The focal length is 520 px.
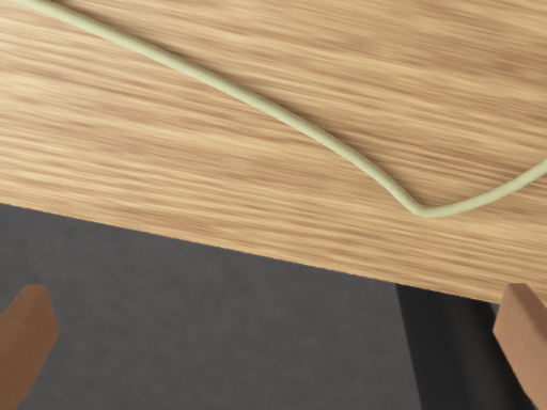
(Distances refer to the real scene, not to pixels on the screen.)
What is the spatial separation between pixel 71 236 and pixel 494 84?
1.27 metres

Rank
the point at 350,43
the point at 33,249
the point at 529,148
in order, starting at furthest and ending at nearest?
the point at 33,249 → the point at 529,148 → the point at 350,43

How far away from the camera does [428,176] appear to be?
0.30 m

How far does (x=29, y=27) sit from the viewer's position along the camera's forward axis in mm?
266

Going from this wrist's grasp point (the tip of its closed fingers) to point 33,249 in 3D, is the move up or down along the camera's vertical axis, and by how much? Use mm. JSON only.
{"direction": "down", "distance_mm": 96}

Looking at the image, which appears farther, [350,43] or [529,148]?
[529,148]

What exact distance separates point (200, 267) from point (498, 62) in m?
1.19

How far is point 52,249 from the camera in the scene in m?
1.38

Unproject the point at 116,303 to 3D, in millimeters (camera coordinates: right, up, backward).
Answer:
(-449, -284, -1482)

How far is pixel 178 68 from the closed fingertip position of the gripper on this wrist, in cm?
18.6

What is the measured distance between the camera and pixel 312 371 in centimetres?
159.6

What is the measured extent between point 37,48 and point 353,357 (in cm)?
143.6

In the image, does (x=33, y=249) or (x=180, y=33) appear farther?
(x=33, y=249)

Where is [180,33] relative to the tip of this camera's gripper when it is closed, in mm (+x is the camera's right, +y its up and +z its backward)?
(-48, 111, -150)

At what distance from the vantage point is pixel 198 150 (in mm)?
300

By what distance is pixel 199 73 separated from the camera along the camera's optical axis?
10.55 inches

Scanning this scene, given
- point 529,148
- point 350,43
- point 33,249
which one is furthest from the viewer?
point 33,249

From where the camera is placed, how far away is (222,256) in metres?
1.36

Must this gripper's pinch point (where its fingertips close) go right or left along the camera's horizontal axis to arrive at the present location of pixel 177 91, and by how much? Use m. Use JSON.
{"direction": "left", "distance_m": 0.053}

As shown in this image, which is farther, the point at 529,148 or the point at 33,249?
the point at 33,249

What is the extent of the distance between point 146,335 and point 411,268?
1344 mm

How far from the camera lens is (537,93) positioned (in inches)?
10.66

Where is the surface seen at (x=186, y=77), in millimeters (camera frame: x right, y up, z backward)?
(-47, 68, -276)

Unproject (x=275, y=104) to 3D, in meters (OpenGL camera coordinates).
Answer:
(0.001, 0.054, -0.278)

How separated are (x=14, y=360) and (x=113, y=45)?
208 millimetres

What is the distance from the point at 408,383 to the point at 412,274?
4.594 ft

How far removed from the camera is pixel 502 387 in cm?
41.3
